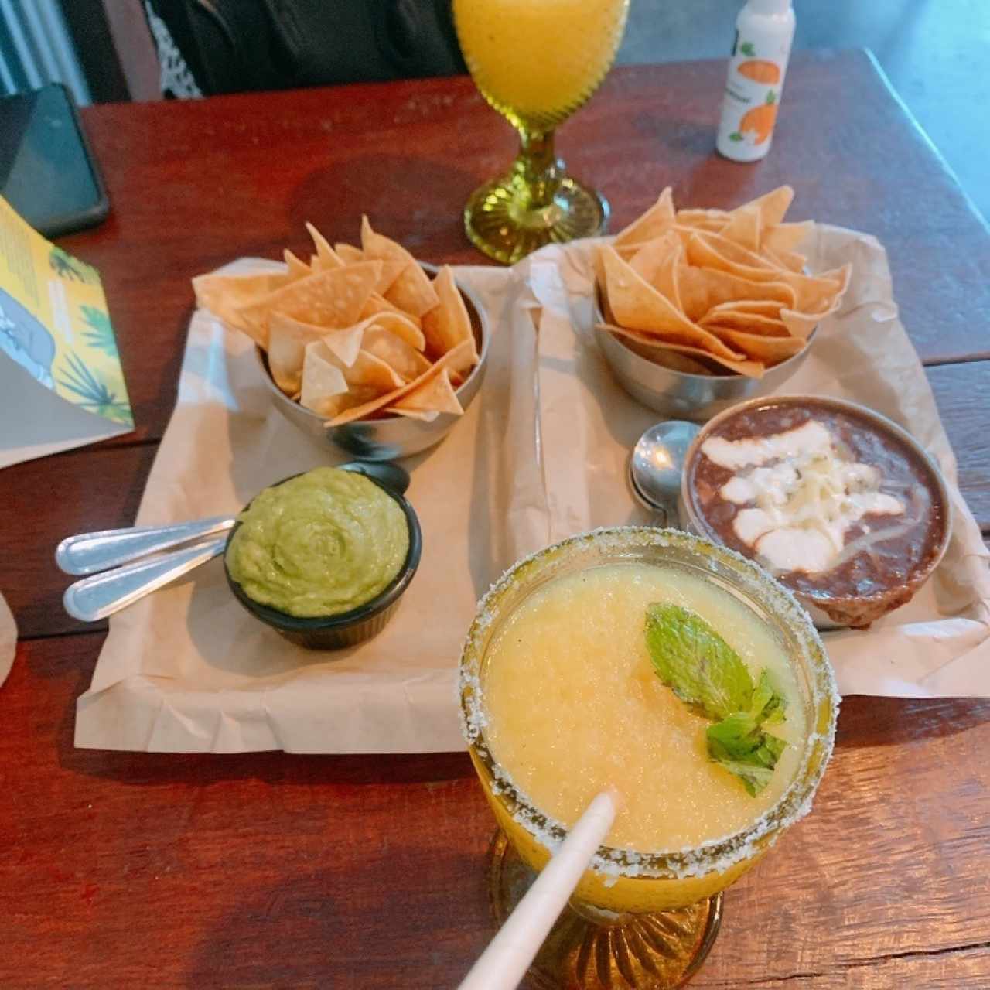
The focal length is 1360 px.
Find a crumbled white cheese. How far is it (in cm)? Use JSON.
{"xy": [798, 495], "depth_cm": 49.5}
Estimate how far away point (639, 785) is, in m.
0.37
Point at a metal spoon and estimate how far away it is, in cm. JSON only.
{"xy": [156, 541], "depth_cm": 50.0}
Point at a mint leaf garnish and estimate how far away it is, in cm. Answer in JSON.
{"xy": [718, 692], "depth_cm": 36.8}
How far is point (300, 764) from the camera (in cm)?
46.1
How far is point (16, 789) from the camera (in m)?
0.46
